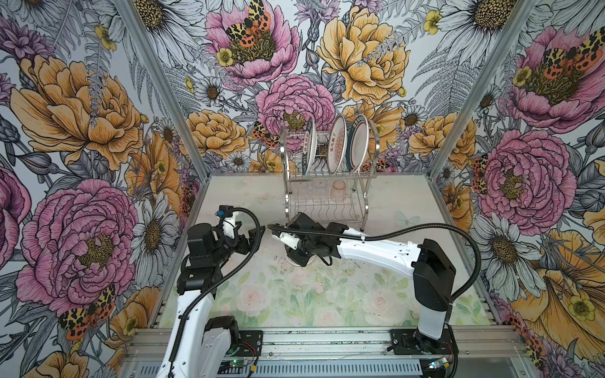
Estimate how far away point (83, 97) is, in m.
0.602
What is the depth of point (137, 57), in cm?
79.8
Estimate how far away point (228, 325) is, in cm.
65.0
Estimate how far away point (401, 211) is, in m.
1.098
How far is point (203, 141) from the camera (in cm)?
113.6
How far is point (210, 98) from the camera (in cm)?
98.1
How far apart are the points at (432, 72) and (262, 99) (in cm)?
66.6
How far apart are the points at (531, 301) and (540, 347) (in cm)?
12.6
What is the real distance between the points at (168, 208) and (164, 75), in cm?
50.6
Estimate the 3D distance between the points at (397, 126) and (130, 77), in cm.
102.3
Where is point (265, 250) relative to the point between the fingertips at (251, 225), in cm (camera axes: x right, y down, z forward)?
0.9, 12.7, 19.3
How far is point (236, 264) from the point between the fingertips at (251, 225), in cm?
24.4
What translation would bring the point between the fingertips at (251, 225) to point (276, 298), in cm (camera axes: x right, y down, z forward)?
7.1, 26.8, 6.8
